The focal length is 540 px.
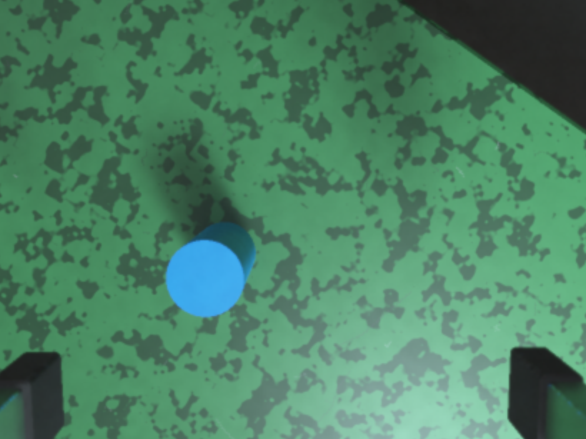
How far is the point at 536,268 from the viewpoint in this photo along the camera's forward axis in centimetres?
20.2

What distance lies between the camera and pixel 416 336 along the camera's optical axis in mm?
206

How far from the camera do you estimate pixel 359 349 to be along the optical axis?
20.7 centimetres

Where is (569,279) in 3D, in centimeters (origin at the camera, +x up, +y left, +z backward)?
(-2.2, -10.4, -20.2)

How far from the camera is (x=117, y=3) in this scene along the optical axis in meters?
0.192

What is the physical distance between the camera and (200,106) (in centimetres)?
19.6

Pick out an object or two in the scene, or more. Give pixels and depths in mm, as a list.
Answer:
- cylinder (212, 269): 160 mm

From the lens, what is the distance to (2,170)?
200 mm

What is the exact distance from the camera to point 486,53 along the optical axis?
2.322ft

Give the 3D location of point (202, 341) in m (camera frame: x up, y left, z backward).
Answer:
(-0.046, 0.035, -0.207)

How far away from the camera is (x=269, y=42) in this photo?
193 mm
